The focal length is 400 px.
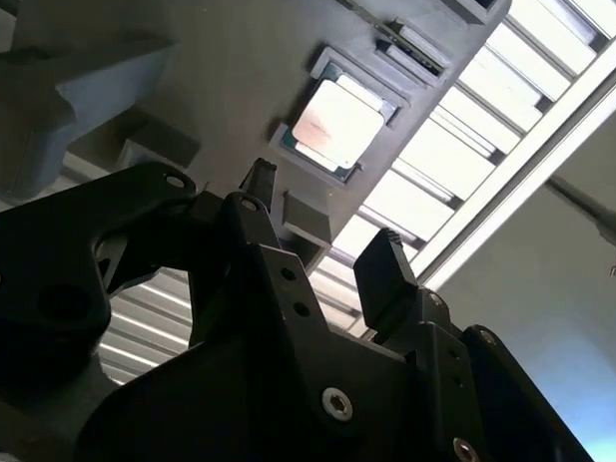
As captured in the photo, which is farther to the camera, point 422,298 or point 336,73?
point 336,73

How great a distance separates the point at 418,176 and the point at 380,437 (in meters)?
0.217

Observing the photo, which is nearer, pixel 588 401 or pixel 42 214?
pixel 42 214

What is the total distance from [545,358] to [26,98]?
1.914 metres

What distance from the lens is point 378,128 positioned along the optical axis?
0.732 feet

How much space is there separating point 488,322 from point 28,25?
1.595 metres

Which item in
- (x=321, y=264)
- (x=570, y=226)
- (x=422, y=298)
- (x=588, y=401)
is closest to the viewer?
(x=422, y=298)

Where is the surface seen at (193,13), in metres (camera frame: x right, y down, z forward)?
(-0.060, -0.114, 0.205)

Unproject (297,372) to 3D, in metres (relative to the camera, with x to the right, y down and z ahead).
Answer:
(-0.002, 0.023, 0.064)

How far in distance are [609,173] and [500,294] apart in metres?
0.520

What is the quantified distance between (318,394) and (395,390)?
0.083 feet

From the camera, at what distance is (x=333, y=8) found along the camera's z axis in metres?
0.205

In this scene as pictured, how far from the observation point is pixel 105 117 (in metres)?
0.158

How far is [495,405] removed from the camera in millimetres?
96

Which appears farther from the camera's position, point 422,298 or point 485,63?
point 485,63

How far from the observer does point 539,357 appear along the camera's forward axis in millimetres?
1596

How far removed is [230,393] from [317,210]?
0.666ft

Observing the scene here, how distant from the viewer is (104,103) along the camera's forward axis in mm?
148

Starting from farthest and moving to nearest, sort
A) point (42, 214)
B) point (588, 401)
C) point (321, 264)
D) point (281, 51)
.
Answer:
1. point (588, 401)
2. point (321, 264)
3. point (281, 51)
4. point (42, 214)

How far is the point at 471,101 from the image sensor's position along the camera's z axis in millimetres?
238

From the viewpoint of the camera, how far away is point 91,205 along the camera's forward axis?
8.3 cm

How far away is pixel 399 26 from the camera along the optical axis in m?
0.194

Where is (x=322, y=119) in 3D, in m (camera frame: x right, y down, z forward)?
(0.008, -0.062, 0.220)
